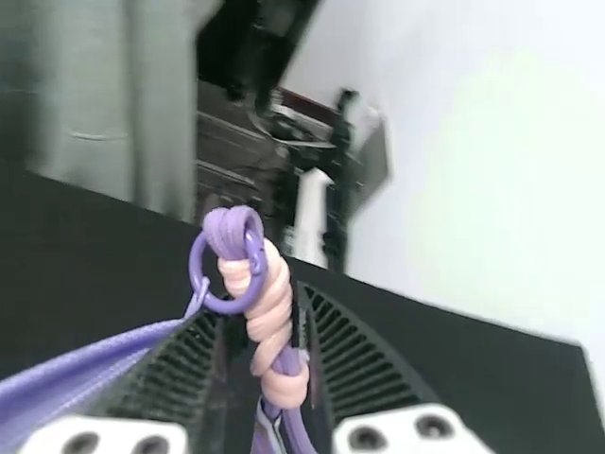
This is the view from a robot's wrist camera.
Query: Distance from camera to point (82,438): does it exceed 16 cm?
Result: No.
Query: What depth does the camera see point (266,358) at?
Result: Looks like 12.2 cm.
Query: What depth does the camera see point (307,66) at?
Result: About 173.6 cm.
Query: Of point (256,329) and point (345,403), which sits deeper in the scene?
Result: Point (256,329), I'd say.
